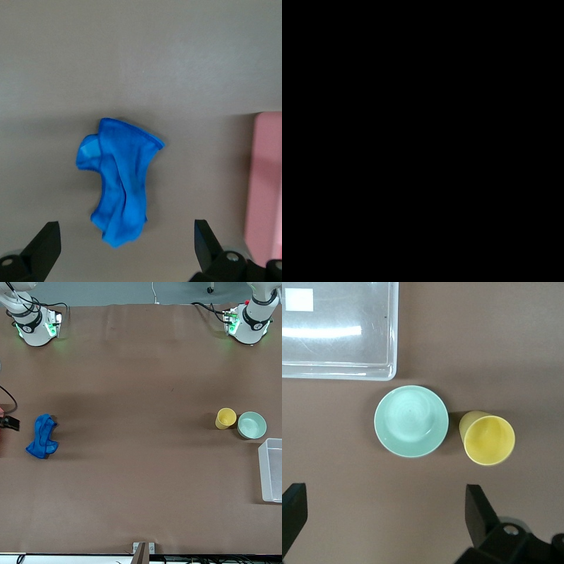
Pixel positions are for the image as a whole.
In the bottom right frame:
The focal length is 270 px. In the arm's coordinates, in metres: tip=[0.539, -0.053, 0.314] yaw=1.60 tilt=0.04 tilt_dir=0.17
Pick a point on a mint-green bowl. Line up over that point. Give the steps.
Mint-green bowl: at (410, 421)
Spot straight below the gripper: (395, 409)
Offset right in the image ≈ 0.026 m
Offset up in the image ≈ -0.022 m
Image right, in the arm's axes = (cos(yaw), sin(yaw)) = (cos(1.60), sin(1.60)) = (-0.029, 1.000)
Image up, in the arm's axes = (-sin(yaw), cos(yaw)) = (-1.000, -0.029)
Move = offset right * image right + offset up * image up = 0.026 * (-0.029, 1.000) + (-0.022) * (-1.000, -0.029) = (0.021, 0.027) m
Goal = tip + move = (0.539, -0.053) + (0.021, 0.027) = (0.560, -0.026) m
Length of the move = sqrt(0.021^2 + 0.027^2) = 0.034 m
Lined up already (within 0.02 m)? 0.034 >= 0.02, so no
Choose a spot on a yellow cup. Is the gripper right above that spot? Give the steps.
Yellow cup: at (488, 438)
Spot straight below the gripper: (395, 409)
Offset right in the image ≈ 0.158 m
Offset up in the image ≈ -0.052 m
Image right, in the arm's axes = (cos(yaw), sin(yaw)) = (cos(1.60), sin(1.60)) = (-0.029, 1.000)
Image up, in the arm's axes = (-sin(yaw), cos(yaw)) = (-1.000, -0.029)
Move = offset right * image right + offset up * image up = 0.158 * (-0.029, 1.000) + (-0.052) * (-1.000, -0.029) = (0.047, 0.160) m
Goal = tip + move = (0.539, -0.053) + (0.047, 0.160) = (0.586, 0.107) m
Length of the move = sqrt(0.047^2 + 0.160^2) = 0.167 m
Lined up (within 0.02 m)? 0.167 >= 0.02, so no
